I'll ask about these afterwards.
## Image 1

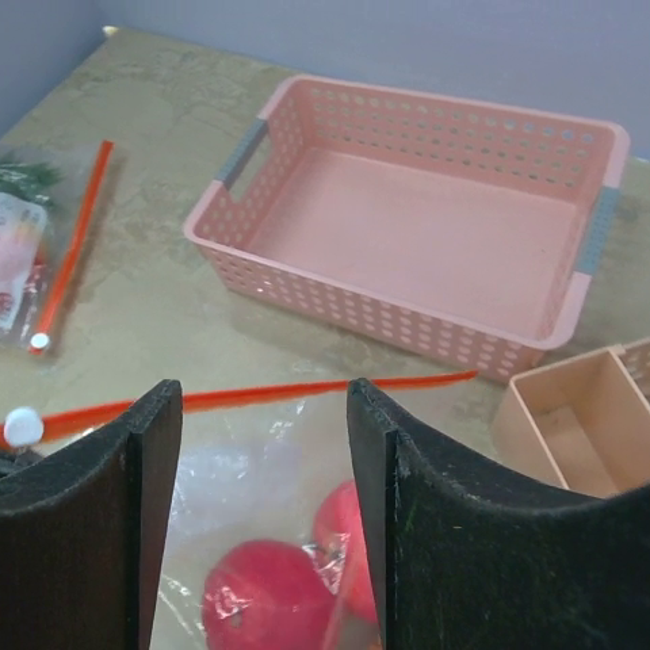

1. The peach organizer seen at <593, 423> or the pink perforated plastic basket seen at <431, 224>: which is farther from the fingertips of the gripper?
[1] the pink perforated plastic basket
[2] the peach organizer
[1]
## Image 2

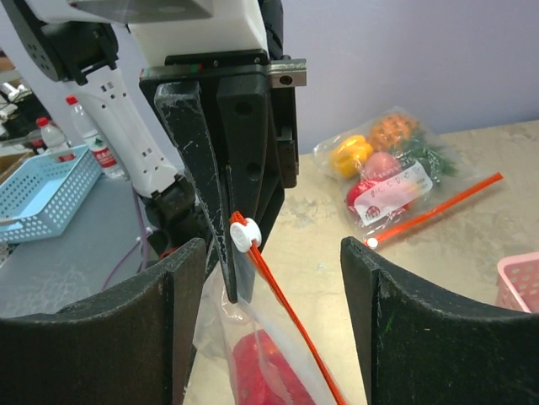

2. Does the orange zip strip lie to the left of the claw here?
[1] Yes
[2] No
[2]
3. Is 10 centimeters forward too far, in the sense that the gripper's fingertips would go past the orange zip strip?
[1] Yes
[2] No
[2]
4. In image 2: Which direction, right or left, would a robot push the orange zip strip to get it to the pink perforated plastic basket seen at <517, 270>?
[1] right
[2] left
[1]
